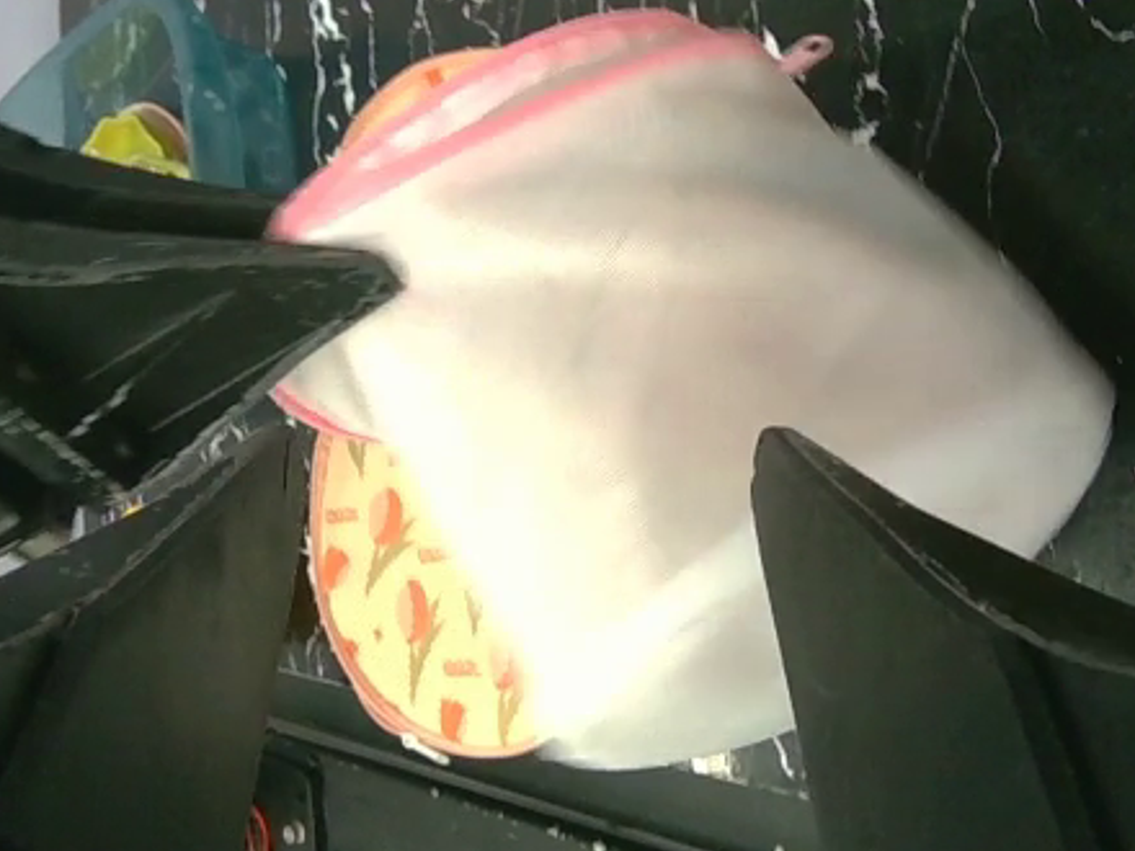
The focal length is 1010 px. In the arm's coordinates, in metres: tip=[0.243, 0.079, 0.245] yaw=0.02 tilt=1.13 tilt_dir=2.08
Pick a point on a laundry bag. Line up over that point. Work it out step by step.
Laundry bag: pixel (653, 264)
Where the gripper would land: (870, 415)
Gap right in the image ≈ -0.031 m
Gap up in the image ≈ 0.035 m
Image right, in the arm's axes = (cos(yaw), sin(yaw)) = (cos(0.02), sin(0.02)) = (1.000, 0.020)
Image up, in the arm's axes = (-sin(yaw), cos(yaw)) = (-0.020, 1.000)
Move = gap right × image right + gap up × image up = -0.031 × (1.000, 0.020) + 0.035 × (-0.020, 1.000) = (-0.032, 0.034) m
Target = tip + move = (0.243, 0.079) + (-0.032, 0.034) = (0.211, 0.113) m
Length of the move = √((-0.032)² + 0.034²) = 0.047 m
Lined up already (within 0.02 m)? 0.047 ≥ 0.02, so no
